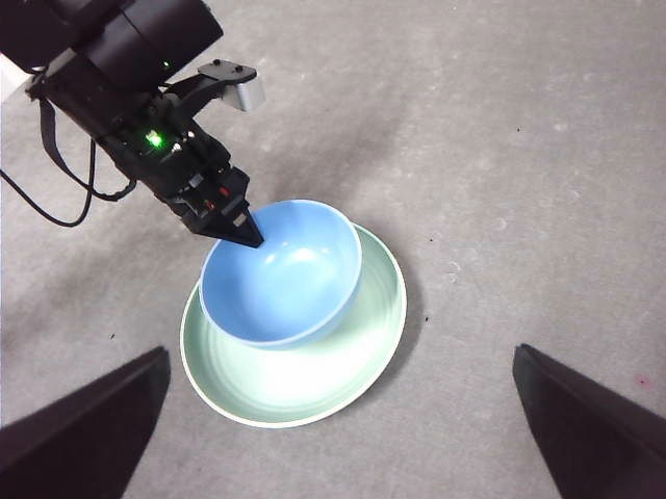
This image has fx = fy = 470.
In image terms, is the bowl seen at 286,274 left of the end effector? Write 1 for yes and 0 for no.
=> 1
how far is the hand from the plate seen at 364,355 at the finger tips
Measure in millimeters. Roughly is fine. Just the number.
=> 275
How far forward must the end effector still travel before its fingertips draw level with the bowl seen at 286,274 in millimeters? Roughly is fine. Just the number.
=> 282
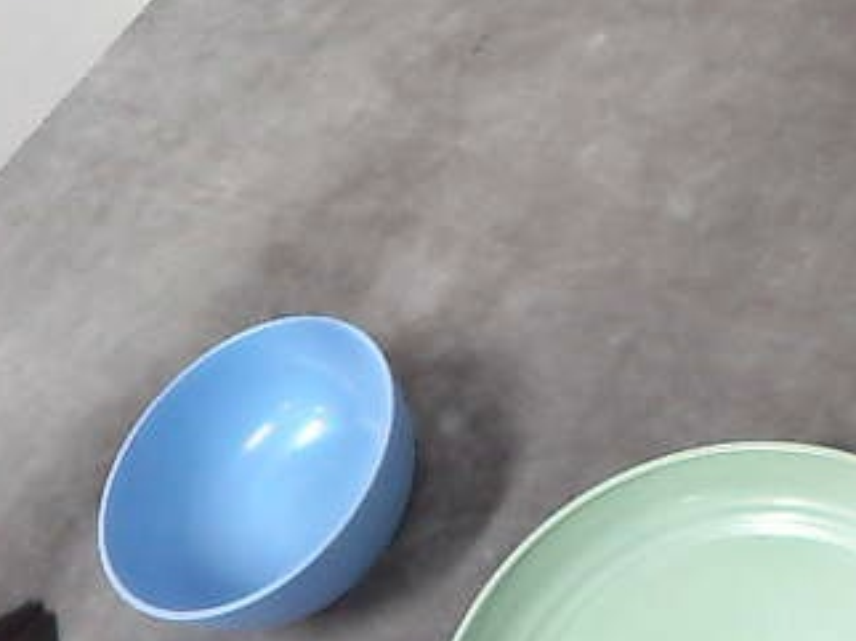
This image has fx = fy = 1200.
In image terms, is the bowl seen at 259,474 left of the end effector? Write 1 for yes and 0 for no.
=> 1
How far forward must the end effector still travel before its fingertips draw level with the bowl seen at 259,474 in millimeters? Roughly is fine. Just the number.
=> 363
